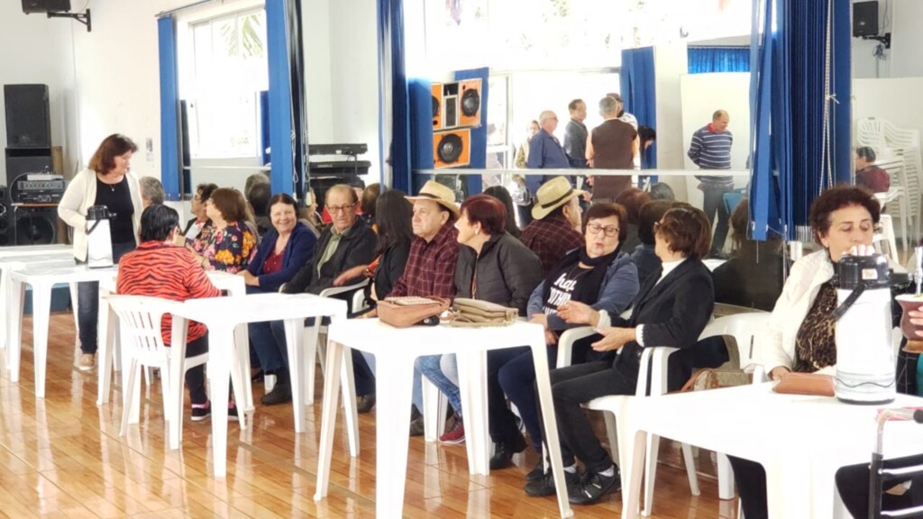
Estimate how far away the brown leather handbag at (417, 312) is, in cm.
398.0
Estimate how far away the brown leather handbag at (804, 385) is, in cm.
274.8
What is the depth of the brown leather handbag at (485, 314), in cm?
393.8
